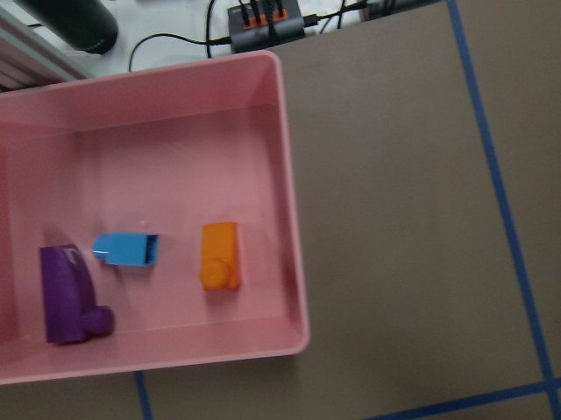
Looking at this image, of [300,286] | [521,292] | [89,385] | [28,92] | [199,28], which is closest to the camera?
[300,286]

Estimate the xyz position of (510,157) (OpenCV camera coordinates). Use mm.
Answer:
(227, -50, 401)

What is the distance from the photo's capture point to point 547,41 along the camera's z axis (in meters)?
0.407

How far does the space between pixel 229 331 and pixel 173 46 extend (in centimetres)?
39.2

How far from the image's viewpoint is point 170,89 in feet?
1.204

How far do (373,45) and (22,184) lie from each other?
0.405m

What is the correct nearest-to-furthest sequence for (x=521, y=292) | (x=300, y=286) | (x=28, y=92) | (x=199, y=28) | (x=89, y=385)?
(x=300, y=286) < (x=28, y=92) < (x=521, y=292) < (x=89, y=385) < (x=199, y=28)

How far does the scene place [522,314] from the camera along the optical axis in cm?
38.9

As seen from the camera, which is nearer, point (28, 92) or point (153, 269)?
point (28, 92)

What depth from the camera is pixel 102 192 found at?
433mm

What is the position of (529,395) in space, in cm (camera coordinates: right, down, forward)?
(23.6, 17.9, 38.3)

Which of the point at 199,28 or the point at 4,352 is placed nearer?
the point at 4,352

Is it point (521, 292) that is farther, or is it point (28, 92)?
point (521, 292)

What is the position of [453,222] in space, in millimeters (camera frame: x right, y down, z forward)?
(170, 14, 401)

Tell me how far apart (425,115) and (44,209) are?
415mm

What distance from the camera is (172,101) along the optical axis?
0.391 metres

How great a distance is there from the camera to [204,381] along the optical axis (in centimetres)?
41.1

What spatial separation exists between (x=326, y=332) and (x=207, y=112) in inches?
10.20

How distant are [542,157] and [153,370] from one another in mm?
445

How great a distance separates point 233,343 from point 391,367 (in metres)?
0.162

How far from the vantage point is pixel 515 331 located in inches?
15.31

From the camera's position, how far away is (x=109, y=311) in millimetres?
420

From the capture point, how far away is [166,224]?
0.425 meters
